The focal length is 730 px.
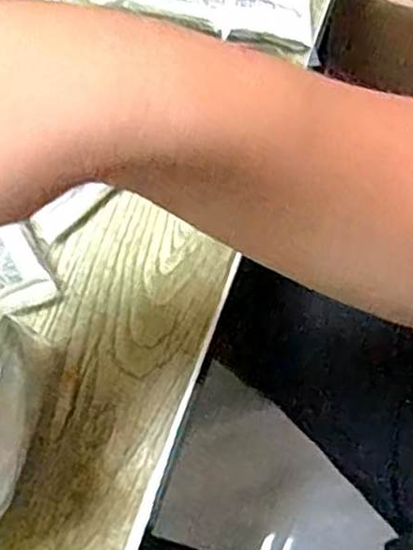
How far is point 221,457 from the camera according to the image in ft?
3.336

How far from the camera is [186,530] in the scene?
0.982 metres

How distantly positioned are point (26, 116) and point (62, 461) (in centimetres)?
22.6

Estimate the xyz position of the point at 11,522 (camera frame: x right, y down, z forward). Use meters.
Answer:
(-0.093, 0.118, 0.351)

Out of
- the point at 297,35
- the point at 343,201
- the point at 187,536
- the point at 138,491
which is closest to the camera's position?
the point at 343,201

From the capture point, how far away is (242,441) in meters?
1.024

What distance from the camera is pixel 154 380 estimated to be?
0.370 m

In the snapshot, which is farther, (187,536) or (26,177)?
(187,536)

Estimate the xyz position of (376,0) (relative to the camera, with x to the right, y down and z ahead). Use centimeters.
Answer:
(13.4, -21.5, 57.7)

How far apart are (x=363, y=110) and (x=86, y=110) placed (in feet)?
0.340

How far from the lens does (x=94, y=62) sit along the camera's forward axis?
0.179 m

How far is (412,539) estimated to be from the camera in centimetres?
44.3

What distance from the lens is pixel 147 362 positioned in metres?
0.373

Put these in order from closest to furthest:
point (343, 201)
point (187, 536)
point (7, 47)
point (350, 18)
point (7, 47), point (343, 201), point (350, 18), point (187, 536)

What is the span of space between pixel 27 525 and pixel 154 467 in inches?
2.57

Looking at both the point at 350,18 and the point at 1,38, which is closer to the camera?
the point at 1,38

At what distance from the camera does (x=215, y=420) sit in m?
1.030

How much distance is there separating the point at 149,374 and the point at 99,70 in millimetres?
216

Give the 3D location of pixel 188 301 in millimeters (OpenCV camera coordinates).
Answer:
(-9, 14, 383)

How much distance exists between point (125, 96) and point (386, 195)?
0.102 metres

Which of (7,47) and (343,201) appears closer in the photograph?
(7,47)

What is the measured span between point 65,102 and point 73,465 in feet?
0.745

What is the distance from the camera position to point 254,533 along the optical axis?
38.76 inches
